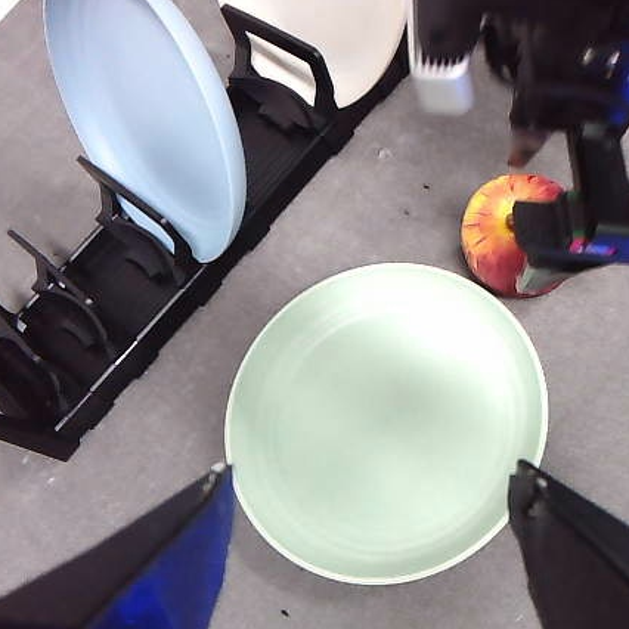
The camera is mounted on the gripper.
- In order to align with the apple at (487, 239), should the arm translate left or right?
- Right.
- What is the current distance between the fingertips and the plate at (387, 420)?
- 0.298 m.
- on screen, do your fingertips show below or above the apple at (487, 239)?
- Below.
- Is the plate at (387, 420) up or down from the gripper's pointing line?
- Down.
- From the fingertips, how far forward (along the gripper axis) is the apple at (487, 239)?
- 0.279 m.
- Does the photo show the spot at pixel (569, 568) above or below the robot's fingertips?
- Below.
